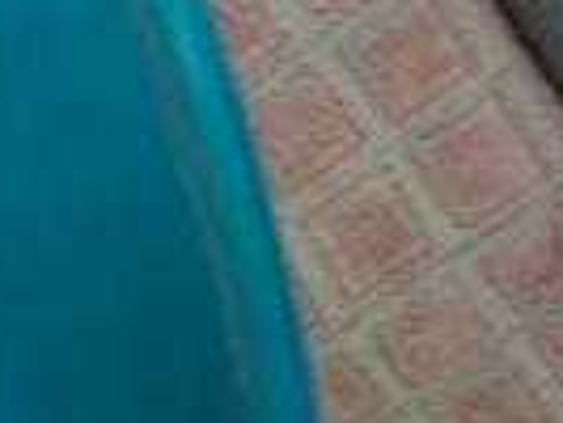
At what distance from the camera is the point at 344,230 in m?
0.217

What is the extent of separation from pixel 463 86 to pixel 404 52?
1.1 cm

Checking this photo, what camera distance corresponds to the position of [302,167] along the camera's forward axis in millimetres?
216

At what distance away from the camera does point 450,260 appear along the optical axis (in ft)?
0.715

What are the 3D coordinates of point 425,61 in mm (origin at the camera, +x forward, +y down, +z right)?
(210, -24, 23)

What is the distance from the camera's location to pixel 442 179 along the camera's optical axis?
0.215 meters

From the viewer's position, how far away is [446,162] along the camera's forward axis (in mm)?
214

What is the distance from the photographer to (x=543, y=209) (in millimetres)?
215

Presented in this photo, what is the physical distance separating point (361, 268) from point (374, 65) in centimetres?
3.4

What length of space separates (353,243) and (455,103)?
2.8 cm

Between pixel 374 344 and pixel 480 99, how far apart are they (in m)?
0.045

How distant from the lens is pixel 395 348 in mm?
222

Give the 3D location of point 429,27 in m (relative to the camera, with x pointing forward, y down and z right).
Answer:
(0.209, -0.029, 0.024)

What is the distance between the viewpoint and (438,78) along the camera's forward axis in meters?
0.211

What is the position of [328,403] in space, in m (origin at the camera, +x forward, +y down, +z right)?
(0.223, 0.033, 0.008)

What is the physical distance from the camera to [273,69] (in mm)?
212

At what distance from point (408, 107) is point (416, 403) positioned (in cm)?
5.2

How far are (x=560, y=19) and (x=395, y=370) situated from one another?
6.6 cm
